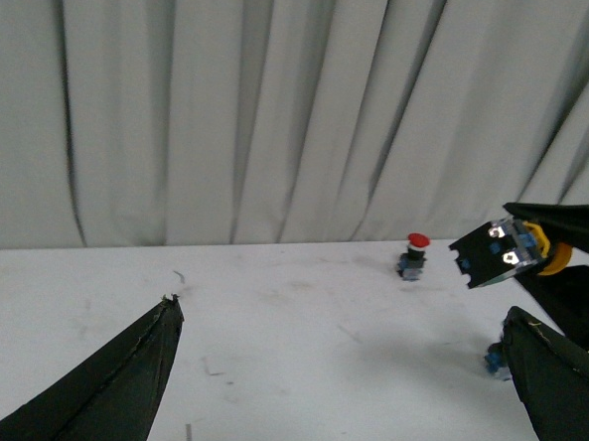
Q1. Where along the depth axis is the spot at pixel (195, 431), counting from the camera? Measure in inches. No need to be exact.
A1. approximately 15in

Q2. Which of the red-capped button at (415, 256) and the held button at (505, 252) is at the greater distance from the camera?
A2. the red-capped button

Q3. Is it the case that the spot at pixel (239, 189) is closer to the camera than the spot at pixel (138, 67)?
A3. no

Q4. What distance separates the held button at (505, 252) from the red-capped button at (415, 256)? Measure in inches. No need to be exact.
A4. approximately 17in

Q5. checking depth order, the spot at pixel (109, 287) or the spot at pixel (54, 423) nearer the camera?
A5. the spot at pixel (54, 423)

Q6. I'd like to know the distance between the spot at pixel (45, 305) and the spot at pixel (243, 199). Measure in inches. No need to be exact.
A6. approximately 12in

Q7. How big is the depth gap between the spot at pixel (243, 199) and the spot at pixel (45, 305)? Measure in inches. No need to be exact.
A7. approximately 5in

